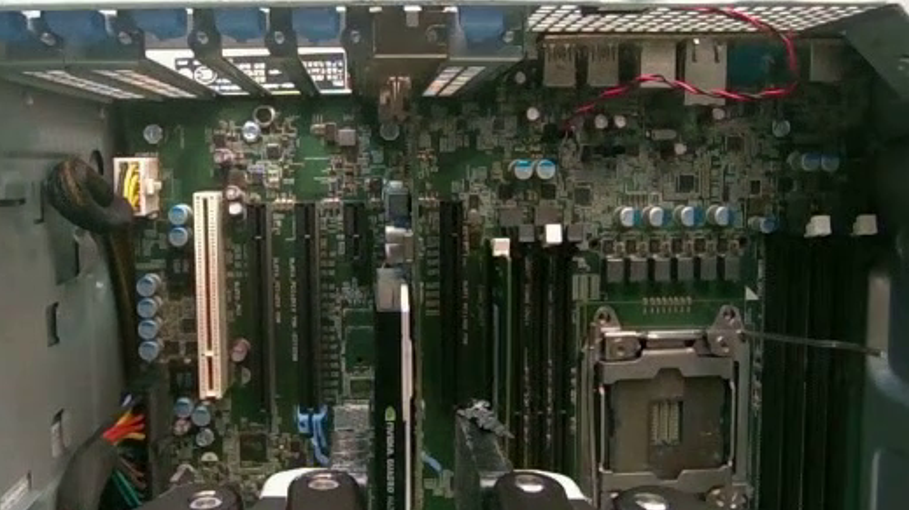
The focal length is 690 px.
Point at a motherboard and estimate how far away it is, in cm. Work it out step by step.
Pixel: (526, 258)
Edges: (154, 367), (768, 300)
Size in pixels = sqrt((768 - 154)**2 + (367 - 300)**2) = 618 px
True size ~ 27.1 cm
Depth = focal length * true size / size in pixels = 690 * 27.1 / 618 = 30.3 cm
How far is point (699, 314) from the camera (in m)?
0.303
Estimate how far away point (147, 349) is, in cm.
28.9
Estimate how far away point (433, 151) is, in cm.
29.6
